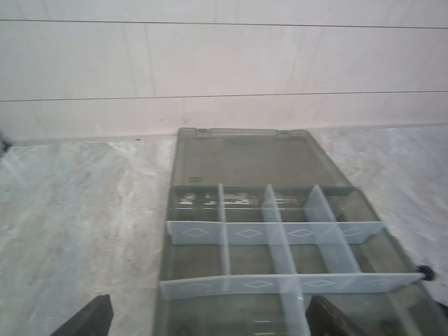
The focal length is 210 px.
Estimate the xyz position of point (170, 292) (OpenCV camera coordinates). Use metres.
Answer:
(-0.060, 0.130, 0.220)

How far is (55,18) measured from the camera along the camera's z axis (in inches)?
13.23

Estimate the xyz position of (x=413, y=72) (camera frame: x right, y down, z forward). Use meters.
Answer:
(0.428, -0.199, 0.525)

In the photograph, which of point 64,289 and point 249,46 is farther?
point 249,46

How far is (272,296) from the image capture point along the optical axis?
0.257 meters

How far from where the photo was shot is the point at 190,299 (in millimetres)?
242

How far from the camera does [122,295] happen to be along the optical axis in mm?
239

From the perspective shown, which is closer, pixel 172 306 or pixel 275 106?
pixel 172 306

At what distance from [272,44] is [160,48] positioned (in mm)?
213

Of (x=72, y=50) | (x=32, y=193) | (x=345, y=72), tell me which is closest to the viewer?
(x=32, y=193)

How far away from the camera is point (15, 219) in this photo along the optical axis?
0.967ft

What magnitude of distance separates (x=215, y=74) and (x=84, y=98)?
0.880ft

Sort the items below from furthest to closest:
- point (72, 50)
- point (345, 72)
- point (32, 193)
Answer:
1. point (345, 72)
2. point (72, 50)
3. point (32, 193)

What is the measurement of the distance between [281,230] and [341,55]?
0.389 meters

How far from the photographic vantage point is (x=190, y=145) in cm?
45.4

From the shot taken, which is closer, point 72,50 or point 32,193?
point 32,193

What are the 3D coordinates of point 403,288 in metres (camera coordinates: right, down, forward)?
(0.220, 0.139, 0.263)

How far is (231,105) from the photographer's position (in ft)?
1.604

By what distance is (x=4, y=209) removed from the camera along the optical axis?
30.4cm

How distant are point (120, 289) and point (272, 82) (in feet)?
1.482

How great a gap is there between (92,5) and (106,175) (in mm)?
258

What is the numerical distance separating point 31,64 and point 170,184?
315 mm

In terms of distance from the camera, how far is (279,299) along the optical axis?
256 millimetres
